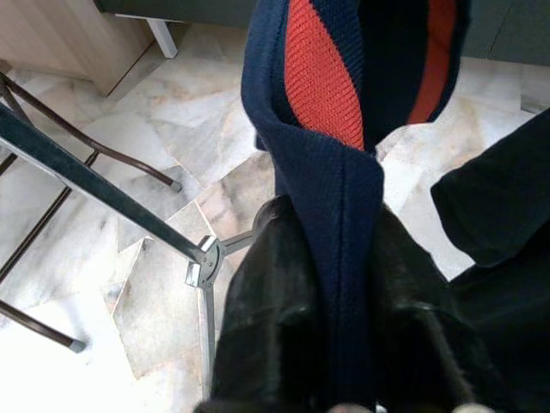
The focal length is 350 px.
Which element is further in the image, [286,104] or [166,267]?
[166,267]

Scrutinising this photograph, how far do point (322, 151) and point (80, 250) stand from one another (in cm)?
104.3

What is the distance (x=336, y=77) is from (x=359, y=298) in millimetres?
43

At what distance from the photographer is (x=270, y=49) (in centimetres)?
7.3

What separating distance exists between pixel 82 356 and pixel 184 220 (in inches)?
15.68

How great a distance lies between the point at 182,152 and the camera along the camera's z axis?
106.5 cm

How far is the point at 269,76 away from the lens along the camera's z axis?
0.072 metres

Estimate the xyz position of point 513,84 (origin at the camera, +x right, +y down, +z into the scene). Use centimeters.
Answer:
(71.8, -35.1, 102.4)

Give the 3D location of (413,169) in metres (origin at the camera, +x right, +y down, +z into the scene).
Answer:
(0.376, -0.086, 0.927)

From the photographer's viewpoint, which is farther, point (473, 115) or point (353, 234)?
point (473, 115)

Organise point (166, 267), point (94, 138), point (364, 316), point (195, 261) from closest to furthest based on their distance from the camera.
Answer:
point (364, 316) < point (195, 261) < point (166, 267) < point (94, 138)

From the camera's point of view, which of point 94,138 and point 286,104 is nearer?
point 286,104

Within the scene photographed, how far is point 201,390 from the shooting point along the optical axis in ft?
2.404

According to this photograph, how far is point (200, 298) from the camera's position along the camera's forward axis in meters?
0.572

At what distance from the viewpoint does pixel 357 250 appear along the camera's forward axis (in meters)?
0.061

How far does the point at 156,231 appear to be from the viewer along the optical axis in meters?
0.427

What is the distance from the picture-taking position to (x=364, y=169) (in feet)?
0.204

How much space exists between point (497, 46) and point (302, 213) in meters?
0.909

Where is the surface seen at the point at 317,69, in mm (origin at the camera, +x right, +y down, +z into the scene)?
(9, -27, 69)

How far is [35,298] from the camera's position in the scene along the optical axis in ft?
2.921

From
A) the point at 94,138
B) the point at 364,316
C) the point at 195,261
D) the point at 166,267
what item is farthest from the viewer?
the point at 94,138

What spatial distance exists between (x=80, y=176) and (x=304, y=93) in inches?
12.03
